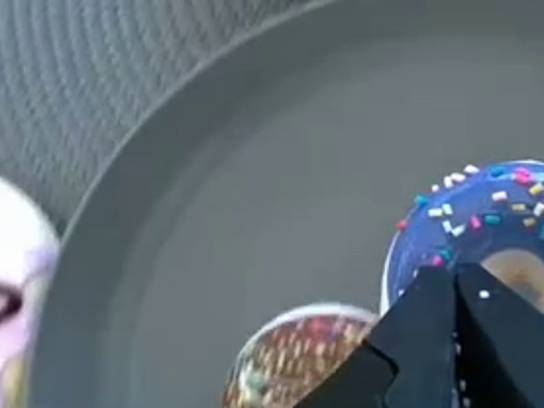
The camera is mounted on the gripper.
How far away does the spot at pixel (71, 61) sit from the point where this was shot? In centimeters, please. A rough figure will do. 19 centimeters
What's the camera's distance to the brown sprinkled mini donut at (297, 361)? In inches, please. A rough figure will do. 6 inches
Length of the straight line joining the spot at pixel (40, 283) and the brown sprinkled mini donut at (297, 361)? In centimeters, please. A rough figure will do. 6 centimeters
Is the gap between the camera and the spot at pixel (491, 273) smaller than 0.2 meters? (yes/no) yes
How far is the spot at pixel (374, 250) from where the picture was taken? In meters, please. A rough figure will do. 0.16 meters
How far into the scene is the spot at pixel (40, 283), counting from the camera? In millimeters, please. 162 millimeters
